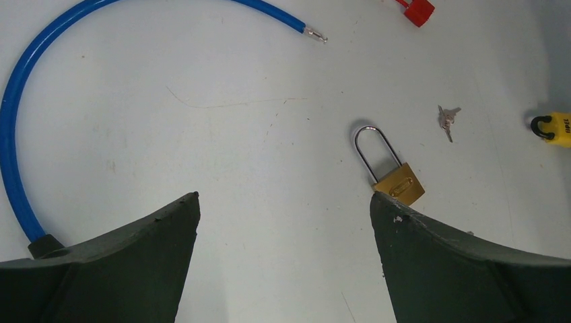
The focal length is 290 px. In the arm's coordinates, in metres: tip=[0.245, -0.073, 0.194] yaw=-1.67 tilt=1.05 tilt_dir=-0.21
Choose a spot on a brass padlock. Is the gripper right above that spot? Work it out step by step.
Brass padlock: at (399, 184)
Going straight down, the gripper lands at: (255, 205)
Offset right in the image ≈ 0.174 m
Offset up in the image ≈ 0.024 m
Image right, in the arm's axes = (cos(yaw), sin(yaw)) = (cos(-1.67), sin(-1.67)) = (-0.099, -0.995)
Image up, in the arm's axes = (-sin(yaw), cos(yaw)) = (0.995, -0.099)
Move = offset right * image right + offset up * image up = 0.174 * (-0.099, -0.995) + 0.024 * (0.995, -0.099) = (0.007, -0.176) m
New position = tip + move = (0.245, -0.073) + (0.007, -0.176) = (0.252, -0.249) m
Length of the move = sqrt(0.007^2 + (-0.176)^2) = 0.176 m
Lined up (within 0.02 m)? 0.176 >= 0.02, so no
